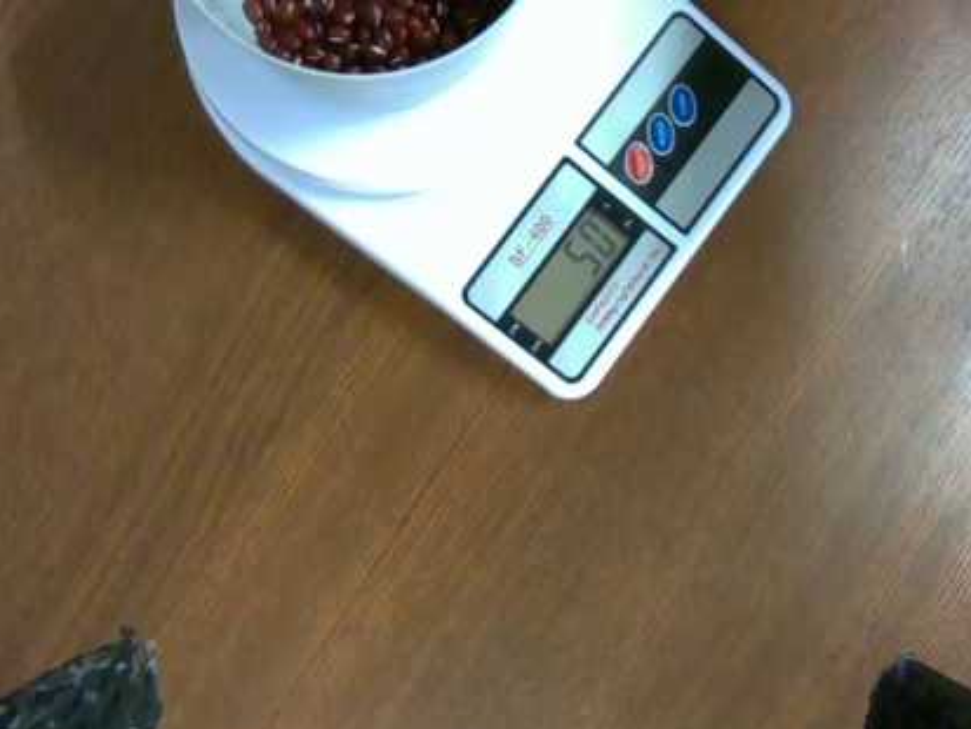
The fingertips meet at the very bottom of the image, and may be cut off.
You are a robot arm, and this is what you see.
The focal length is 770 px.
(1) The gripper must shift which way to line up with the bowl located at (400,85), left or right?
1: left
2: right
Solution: 1
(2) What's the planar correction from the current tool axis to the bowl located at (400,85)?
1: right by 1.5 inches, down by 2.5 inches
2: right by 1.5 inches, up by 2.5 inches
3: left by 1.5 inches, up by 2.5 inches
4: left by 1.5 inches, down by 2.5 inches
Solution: 3
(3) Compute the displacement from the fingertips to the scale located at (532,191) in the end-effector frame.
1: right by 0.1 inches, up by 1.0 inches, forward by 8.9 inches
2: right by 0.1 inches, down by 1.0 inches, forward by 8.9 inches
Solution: 1
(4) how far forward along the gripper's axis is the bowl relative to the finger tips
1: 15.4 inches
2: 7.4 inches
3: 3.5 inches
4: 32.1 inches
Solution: 2
